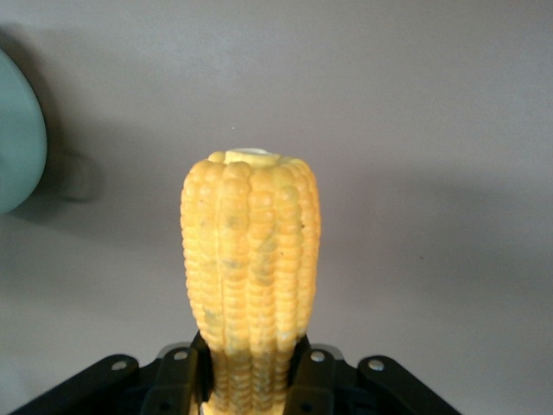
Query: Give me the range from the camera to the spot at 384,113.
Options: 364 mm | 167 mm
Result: 364 mm
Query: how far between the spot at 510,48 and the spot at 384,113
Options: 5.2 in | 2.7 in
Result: 5.2 in
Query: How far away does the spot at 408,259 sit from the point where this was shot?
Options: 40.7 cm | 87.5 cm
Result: 40.7 cm
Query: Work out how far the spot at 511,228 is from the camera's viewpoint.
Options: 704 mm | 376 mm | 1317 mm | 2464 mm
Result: 376 mm
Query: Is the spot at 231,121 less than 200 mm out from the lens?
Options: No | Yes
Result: No
